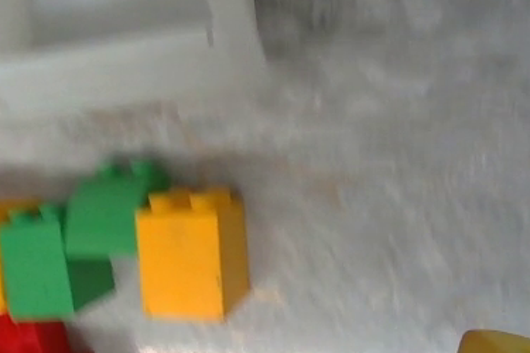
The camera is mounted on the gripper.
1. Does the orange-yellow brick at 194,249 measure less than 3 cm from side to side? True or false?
false
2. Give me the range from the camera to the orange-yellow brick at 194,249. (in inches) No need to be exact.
8 in
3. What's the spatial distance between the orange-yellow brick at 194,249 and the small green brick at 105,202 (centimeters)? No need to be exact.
4 cm
